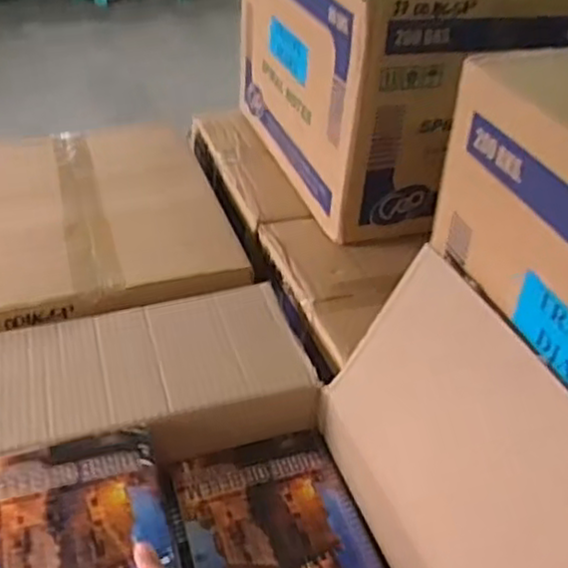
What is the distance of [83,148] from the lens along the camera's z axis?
1.103 meters

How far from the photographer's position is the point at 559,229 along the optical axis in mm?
468

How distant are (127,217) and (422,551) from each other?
0.573 meters

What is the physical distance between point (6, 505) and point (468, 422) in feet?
1.202

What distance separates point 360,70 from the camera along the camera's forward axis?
75.6 cm

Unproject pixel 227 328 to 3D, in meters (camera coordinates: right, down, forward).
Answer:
(-0.060, 0.047, 0.761)

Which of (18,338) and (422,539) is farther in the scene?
(18,338)

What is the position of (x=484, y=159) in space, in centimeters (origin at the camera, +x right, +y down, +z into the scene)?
(15.4, -9.5, 54.7)

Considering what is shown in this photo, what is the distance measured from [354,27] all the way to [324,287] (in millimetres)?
280

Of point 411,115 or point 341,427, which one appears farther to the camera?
point 411,115

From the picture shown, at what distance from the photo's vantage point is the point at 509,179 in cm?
51.9

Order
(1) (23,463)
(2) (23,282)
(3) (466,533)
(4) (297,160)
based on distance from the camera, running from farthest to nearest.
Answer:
(4) (297,160) > (2) (23,282) > (1) (23,463) > (3) (466,533)

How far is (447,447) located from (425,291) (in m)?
0.131

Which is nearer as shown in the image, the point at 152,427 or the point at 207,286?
the point at 152,427

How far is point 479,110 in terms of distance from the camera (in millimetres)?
552

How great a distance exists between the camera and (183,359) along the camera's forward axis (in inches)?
28.47

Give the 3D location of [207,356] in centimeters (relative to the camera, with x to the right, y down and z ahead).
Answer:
(-7.7, 7.3, 72.7)

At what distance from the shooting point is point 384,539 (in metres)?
0.609

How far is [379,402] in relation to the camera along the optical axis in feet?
1.998

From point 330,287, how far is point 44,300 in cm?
32.0

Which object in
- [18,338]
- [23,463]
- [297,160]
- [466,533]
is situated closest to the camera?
[466,533]

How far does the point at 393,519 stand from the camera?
58.1cm

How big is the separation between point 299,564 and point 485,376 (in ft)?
0.752
